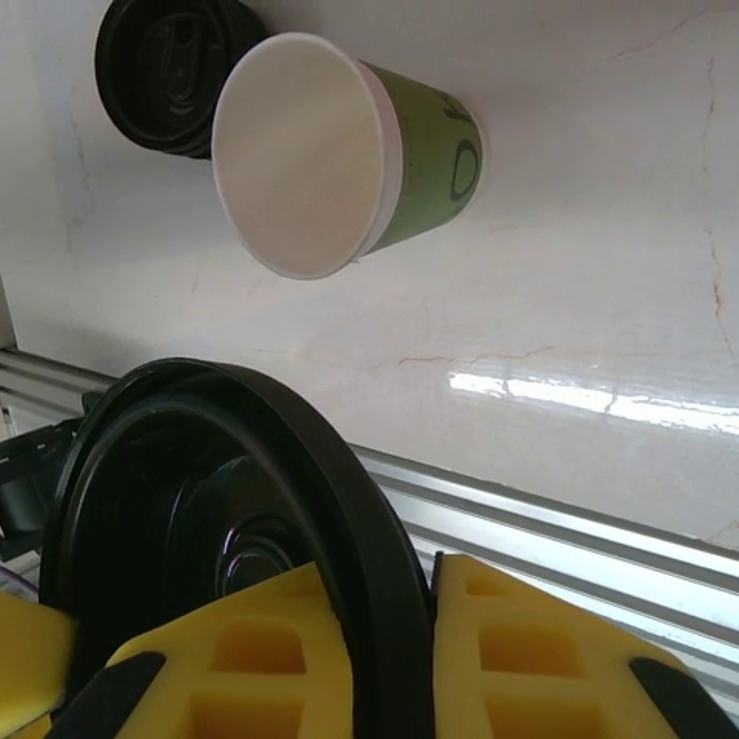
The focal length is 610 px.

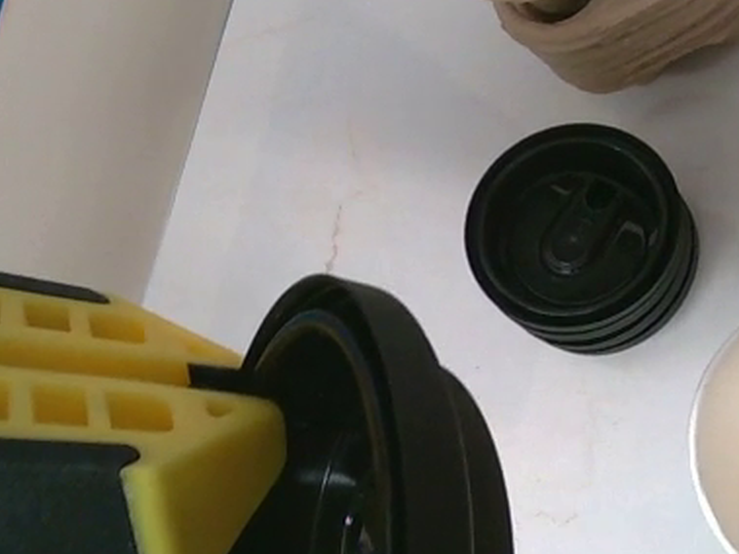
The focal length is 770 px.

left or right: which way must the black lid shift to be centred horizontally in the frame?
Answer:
left
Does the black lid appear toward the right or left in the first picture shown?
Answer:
left
